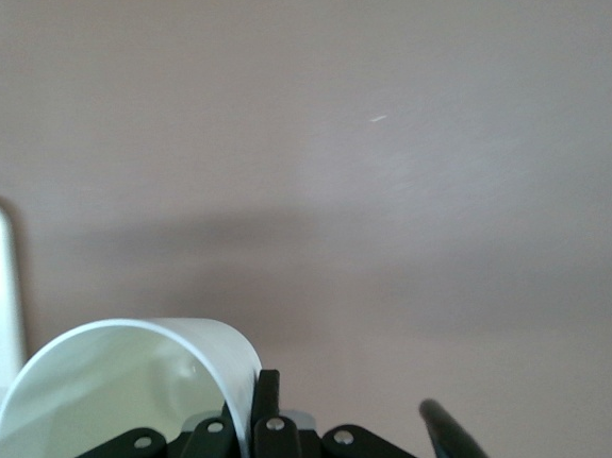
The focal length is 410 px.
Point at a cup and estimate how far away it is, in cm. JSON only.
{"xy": [112, 377], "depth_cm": 17.5}
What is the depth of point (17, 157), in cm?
35.4
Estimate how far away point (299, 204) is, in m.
0.335
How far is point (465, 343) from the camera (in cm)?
33.3
